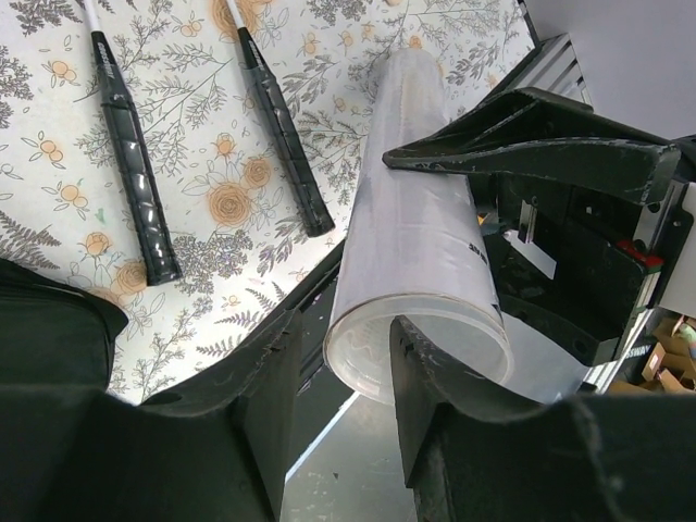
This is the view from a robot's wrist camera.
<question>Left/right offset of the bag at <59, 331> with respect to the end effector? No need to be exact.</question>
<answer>0.22 m left.</answer>
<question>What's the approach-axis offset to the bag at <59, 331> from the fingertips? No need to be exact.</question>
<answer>Around 0.09 m.</answer>
